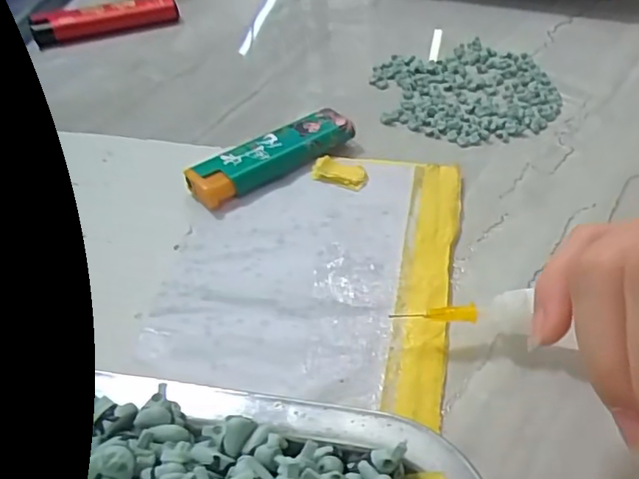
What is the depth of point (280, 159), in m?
0.261
